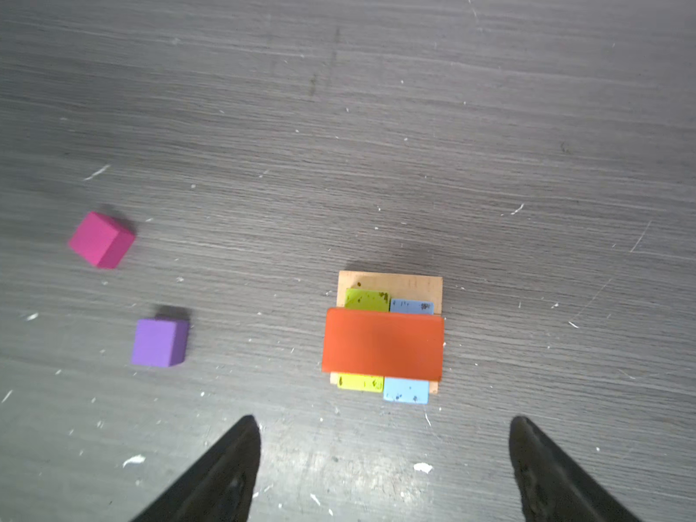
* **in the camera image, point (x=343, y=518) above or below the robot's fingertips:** Below
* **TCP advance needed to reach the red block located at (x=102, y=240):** 0.148 meters
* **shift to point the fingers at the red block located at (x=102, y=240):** Left by 0.218 meters / up by 0.001 meters
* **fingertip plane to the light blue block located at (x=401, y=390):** 0.071 meters
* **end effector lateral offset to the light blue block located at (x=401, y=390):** Right by 0.009 meters
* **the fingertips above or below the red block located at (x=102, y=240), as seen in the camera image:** Below
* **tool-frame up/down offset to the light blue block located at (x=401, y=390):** Down by 0.065 meters
